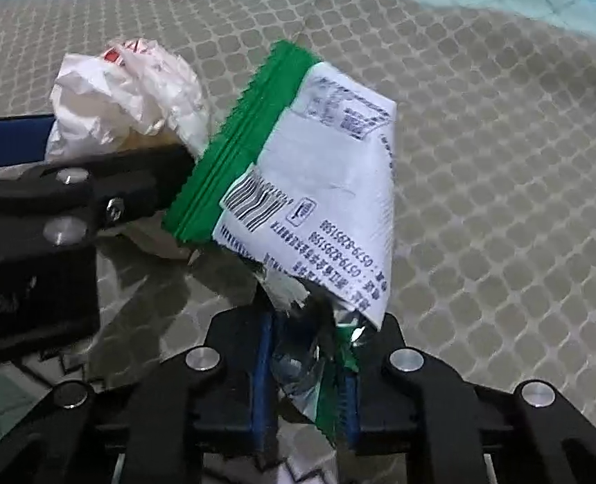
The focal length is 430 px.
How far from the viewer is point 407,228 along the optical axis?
14.2 cm

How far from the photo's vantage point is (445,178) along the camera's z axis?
15.2cm

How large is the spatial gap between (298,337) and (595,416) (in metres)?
0.10

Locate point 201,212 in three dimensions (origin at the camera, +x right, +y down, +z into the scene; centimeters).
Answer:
(-2.4, -0.7, 10.6)

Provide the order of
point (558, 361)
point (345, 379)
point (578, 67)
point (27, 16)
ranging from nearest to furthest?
point (345, 379) < point (558, 361) < point (578, 67) < point (27, 16)

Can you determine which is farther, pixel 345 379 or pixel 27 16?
pixel 27 16

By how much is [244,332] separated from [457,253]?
80 millimetres

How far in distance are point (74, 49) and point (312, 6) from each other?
5.73 inches

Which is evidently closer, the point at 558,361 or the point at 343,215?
the point at 343,215

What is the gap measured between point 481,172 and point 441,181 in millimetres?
18

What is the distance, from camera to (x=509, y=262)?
0.439ft

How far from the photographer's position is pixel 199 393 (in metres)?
0.07

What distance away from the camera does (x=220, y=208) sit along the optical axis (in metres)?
0.11

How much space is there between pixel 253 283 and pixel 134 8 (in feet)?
0.72

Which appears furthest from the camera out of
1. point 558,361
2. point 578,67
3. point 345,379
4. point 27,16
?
point 27,16

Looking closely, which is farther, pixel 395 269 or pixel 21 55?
pixel 21 55

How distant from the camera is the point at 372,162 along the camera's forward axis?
3.73 inches

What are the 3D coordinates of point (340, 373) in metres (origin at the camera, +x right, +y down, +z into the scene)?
(0.008, 0.027, 0.084)

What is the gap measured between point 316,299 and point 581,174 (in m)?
0.14

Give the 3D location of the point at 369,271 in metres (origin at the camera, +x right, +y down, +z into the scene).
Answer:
(0.014, 0.006, 0.086)

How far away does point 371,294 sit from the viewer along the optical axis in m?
0.09

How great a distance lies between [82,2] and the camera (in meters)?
0.26

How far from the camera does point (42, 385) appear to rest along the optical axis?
115 mm
